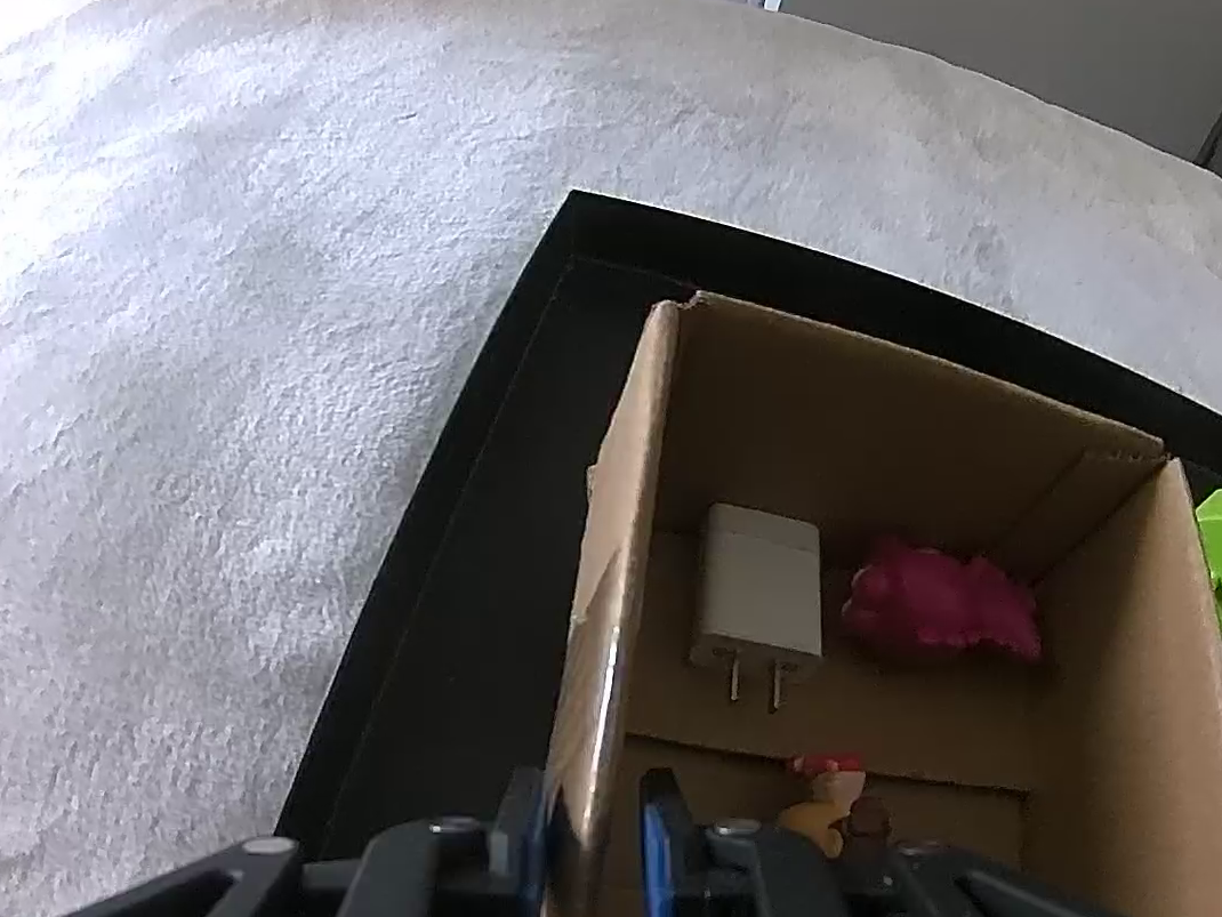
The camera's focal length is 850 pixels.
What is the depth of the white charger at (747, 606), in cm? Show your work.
Actual span ≈ 3.4 cm
Opposite edges: (699, 601), (822, 615)
Span in pixels = √((822 − 699)² + (615 − 601)²) = 124 px
Distance from the camera = focal length × actual span / span in pixels = 850 × 3.4 / 124 = 23.3 cm
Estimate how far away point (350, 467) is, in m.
0.268
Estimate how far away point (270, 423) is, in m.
0.276
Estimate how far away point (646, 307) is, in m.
0.317
